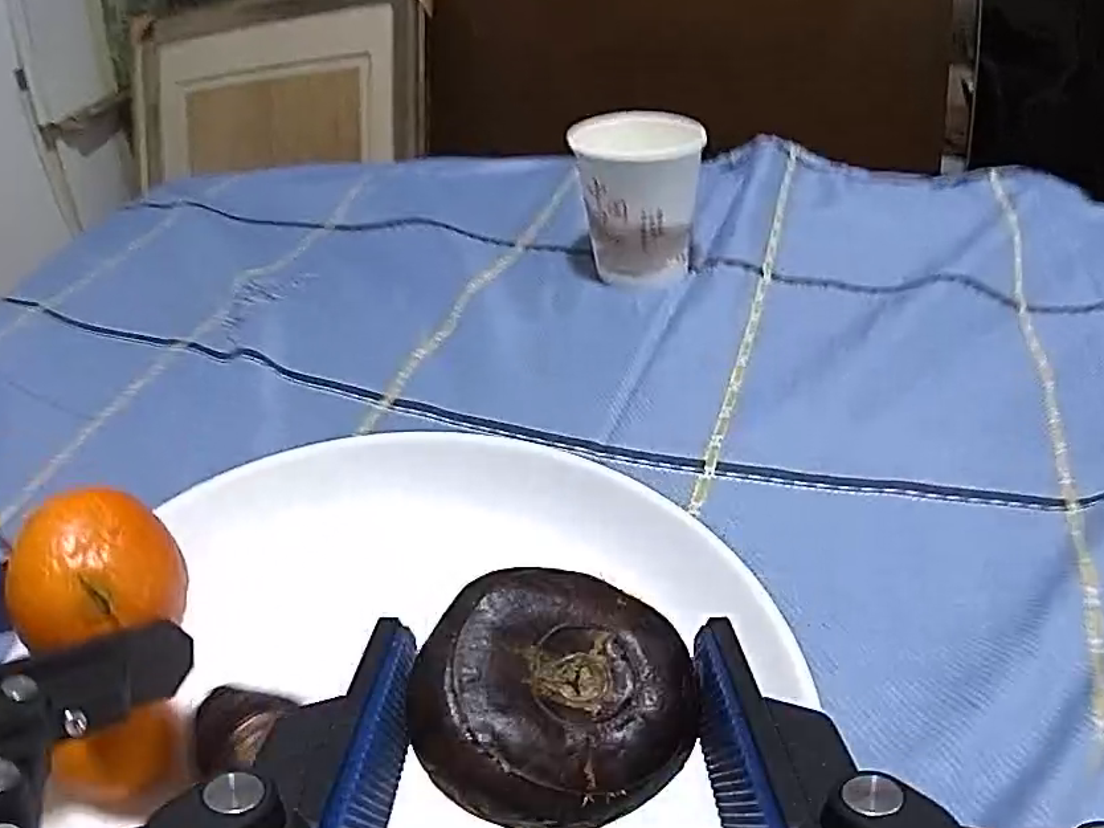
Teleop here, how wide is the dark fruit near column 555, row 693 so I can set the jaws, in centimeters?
3.9
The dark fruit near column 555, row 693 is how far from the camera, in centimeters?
10.6
